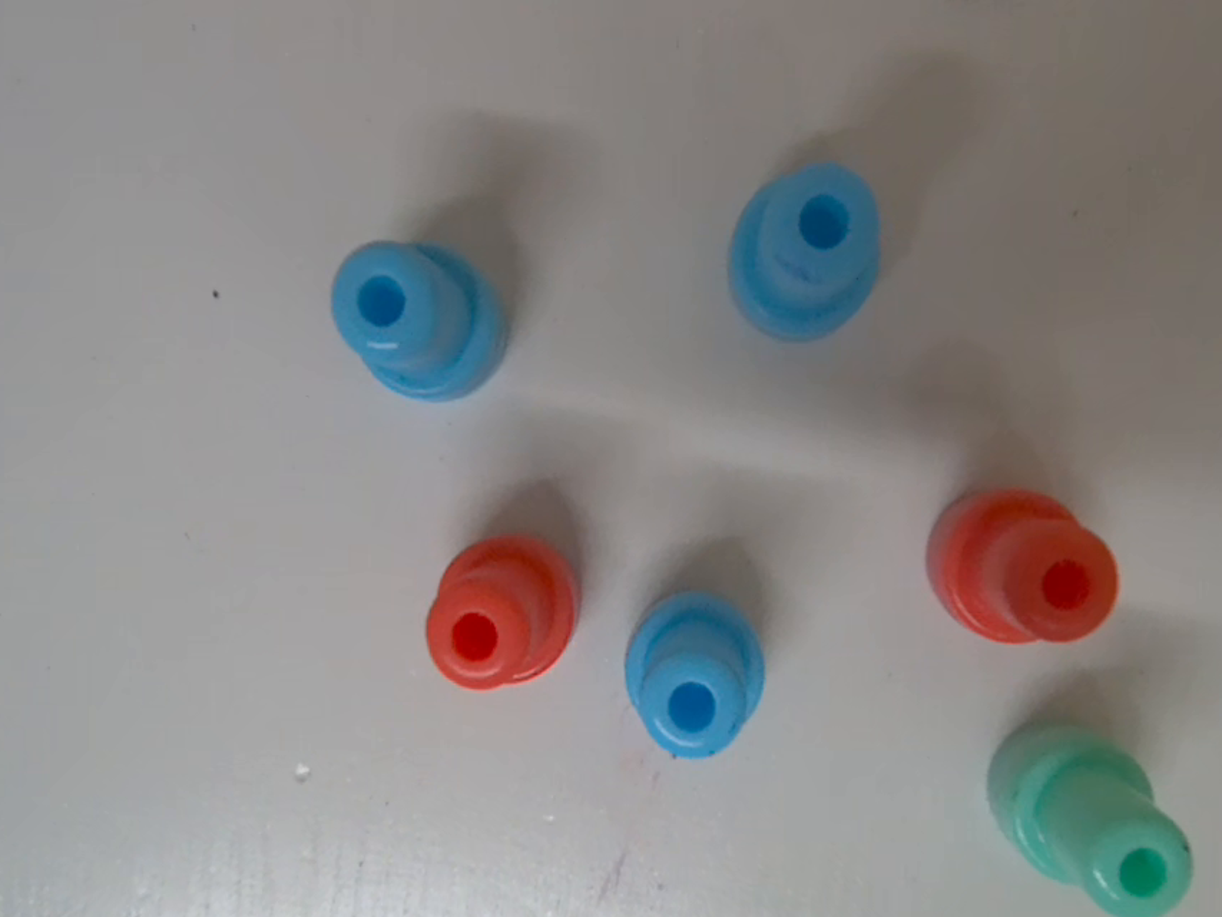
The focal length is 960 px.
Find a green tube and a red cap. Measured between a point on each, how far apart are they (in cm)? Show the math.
Green tube: pixel (1073, 795), depth ≈ 16.9 cm
Red cap: pixel (1016, 562), depth ≈ 15.6 cm
Offset across the image ≈ 4.1 cm
Depth offset = 16.9 − 15.6 = 1.3 cm
Total distance = √(offset across the image² + depth offset²) = √(4.1² + 1.3²) = 4.3 cm
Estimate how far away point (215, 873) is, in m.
0.199
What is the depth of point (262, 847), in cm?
19.8
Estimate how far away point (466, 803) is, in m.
0.196
